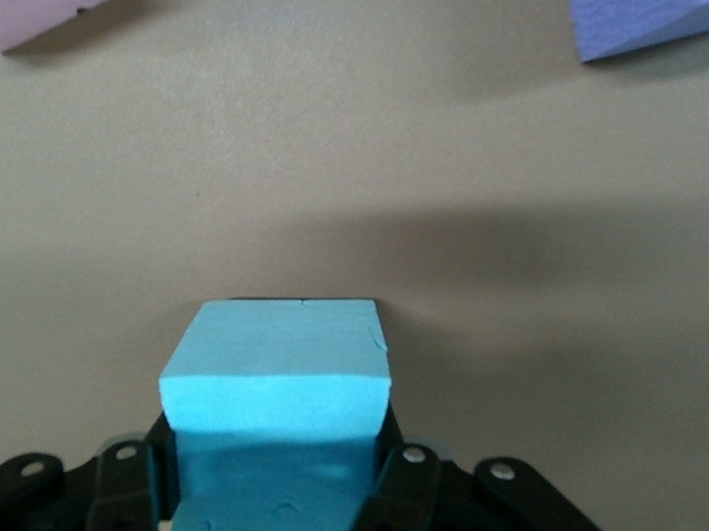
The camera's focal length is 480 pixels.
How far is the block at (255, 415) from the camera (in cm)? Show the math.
Real size ≈ 5.8 cm
Opposite edges: (166, 415), (384, 415)
Size in the image = 384 − 166 = 218 px
Distance from the camera = focal length × real size / size in the image = 480 × 5.8 / 218 = 12.8 cm
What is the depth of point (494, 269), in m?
0.179
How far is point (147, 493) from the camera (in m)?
0.095
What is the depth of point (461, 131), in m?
0.175
